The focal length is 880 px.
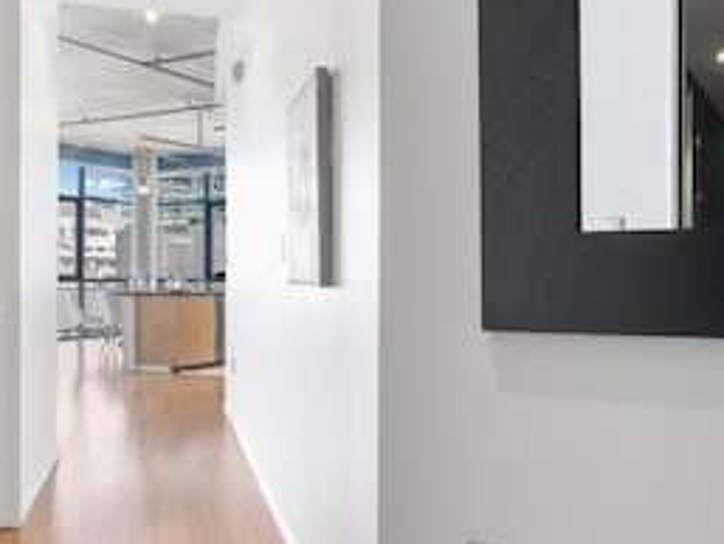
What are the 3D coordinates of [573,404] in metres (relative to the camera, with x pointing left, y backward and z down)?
(-0.44, -1.78, 0.27)

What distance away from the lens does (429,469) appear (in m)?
1.96

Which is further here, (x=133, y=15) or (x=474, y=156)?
(x=133, y=15)

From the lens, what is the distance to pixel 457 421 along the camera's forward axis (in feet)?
6.32

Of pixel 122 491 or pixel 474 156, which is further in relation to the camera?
pixel 122 491

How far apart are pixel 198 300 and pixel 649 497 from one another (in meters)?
8.84

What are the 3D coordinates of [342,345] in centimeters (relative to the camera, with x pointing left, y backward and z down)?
(5, -249, 21)

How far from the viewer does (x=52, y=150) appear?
5034mm

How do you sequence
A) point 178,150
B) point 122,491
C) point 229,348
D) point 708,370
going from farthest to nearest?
point 178,150
point 229,348
point 122,491
point 708,370

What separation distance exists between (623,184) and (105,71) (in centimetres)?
781

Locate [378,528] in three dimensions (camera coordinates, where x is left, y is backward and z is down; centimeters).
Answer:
(-5, -202, 59)

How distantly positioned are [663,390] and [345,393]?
1.02 meters

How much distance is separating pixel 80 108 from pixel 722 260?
10.0 m

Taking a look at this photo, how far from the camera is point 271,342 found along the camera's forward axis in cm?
400

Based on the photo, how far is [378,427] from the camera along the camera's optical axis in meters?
2.03

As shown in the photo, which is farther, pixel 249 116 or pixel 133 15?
pixel 133 15

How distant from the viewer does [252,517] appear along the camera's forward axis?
3.88m

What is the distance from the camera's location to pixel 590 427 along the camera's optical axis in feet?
5.76

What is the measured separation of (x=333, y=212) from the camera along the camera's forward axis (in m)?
2.53

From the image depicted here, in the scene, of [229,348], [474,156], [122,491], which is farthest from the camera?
[229,348]

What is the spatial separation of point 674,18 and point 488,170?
1.56 ft

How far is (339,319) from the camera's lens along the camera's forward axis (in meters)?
2.53

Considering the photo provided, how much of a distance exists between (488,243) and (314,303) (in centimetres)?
118
